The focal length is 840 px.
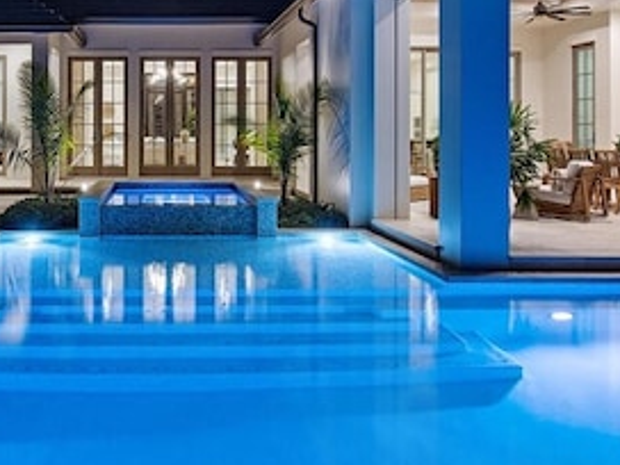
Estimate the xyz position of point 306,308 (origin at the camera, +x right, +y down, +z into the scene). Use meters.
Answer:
(-0.06, 0.67, 7.76)

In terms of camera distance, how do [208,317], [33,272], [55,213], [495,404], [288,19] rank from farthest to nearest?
[288,19]
[55,213]
[33,272]
[208,317]
[495,404]

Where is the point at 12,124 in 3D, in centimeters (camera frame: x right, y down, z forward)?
(-648, -232, 1745)

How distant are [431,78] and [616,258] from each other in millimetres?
10865

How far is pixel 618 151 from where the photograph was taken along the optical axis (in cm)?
1535

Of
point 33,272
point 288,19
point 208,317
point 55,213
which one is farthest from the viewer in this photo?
point 288,19

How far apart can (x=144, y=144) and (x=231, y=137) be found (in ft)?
6.56

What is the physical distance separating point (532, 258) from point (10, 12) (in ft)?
37.1

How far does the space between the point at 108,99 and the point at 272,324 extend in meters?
12.7

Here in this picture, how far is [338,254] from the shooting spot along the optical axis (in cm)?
1080

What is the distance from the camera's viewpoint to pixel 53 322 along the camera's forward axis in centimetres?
699

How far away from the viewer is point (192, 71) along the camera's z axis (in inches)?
738

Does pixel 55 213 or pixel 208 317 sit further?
pixel 55 213

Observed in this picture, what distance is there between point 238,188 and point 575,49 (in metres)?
7.84

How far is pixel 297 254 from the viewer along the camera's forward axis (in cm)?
1076

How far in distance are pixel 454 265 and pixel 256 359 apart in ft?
12.4

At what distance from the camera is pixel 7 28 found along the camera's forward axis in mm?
15755

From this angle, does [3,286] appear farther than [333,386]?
Yes

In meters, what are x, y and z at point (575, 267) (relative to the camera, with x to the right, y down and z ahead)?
(2.75, 0.33, 9.71)

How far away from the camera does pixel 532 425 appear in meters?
5.63

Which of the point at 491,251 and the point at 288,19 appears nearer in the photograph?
the point at 491,251

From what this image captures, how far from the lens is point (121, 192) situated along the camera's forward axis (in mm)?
15103

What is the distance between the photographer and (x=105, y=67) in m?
18.4
